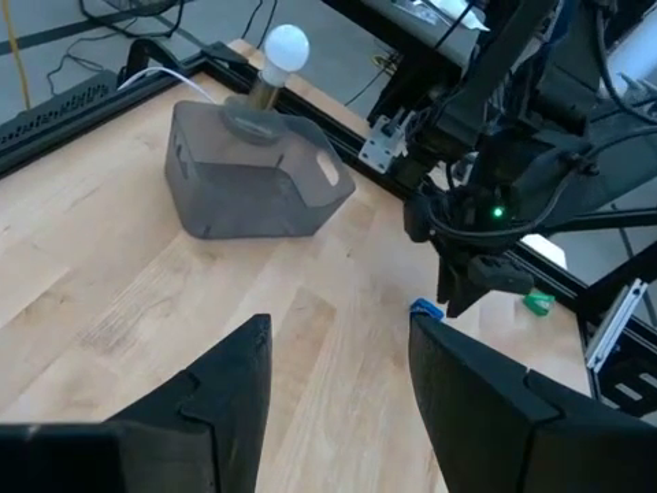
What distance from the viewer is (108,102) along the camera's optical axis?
1.679ft

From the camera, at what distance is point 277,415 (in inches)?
14.98

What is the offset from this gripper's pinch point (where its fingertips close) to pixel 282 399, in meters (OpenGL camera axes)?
(-0.044, -0.117, -0.283)

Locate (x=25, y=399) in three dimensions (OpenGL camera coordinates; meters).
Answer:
(-0.214, -0.108, -0.295)

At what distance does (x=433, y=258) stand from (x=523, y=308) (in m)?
0.16

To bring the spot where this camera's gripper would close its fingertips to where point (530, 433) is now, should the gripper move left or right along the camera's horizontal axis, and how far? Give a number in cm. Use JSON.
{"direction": "right", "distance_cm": 2.5}

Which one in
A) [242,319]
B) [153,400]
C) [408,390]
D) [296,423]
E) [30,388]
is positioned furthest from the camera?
[408,390]

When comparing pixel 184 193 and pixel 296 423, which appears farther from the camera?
pixel 184 193

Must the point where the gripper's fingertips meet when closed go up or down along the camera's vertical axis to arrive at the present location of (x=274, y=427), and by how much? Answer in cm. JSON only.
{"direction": "down", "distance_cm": 13.4}

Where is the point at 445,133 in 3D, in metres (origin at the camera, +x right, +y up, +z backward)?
(0.161, 0.156, -0.628)

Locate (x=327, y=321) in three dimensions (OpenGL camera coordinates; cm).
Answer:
(-0.2, -8.1, -48.0)

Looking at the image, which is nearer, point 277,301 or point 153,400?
point 153,400

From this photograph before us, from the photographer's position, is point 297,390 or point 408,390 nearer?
point 297,390

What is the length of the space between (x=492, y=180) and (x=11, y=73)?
1.99m

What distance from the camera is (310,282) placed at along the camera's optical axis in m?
0.50

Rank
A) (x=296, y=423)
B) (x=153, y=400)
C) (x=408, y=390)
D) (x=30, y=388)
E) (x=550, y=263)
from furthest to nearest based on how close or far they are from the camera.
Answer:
(x=550, y=263) > (x=408, y=390) > (x=296, y=423) > (x=30, y=388) > (x=153, y=400)

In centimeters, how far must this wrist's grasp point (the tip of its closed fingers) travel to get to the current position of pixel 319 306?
38.1

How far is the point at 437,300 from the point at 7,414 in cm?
44.7

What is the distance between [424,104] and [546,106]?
45.0 cm

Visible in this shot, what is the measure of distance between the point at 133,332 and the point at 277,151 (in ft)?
1.08

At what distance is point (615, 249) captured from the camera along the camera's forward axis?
11.140ft

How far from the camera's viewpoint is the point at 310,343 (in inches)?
17.69

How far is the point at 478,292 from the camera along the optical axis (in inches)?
19.44

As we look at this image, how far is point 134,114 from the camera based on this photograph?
1.790 feet

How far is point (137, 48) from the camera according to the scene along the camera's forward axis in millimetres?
614

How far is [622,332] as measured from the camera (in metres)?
0.75
